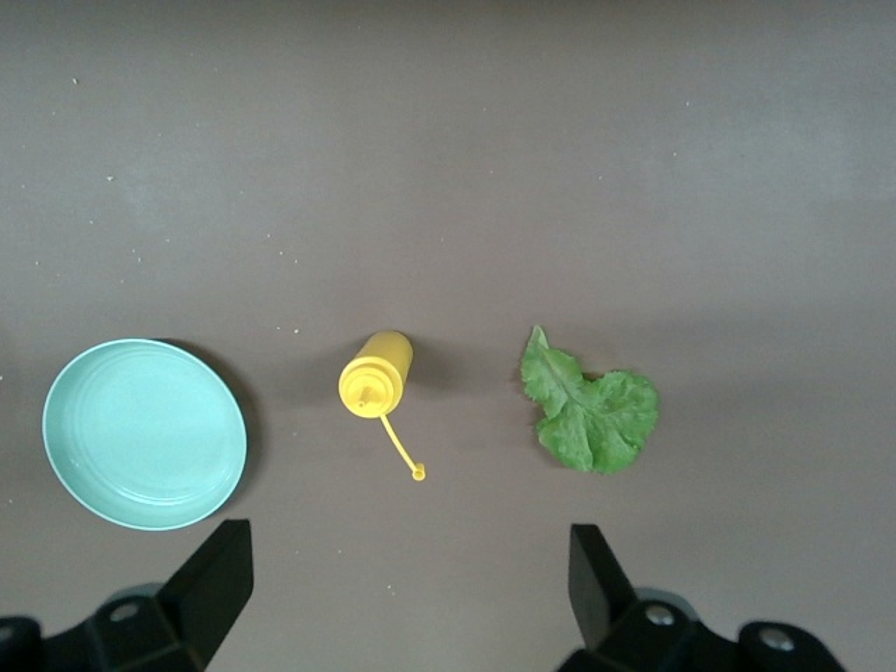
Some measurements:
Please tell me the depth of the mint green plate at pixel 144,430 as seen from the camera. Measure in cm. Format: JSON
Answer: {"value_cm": 54.8}
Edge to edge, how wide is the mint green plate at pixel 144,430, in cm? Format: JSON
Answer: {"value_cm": 19.7}
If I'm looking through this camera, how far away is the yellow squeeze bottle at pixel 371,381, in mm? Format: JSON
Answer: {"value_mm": 393}
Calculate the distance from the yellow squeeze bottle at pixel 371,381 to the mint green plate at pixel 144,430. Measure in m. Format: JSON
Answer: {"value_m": 0.305}
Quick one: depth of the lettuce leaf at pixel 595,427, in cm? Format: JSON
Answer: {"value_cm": 54.7}
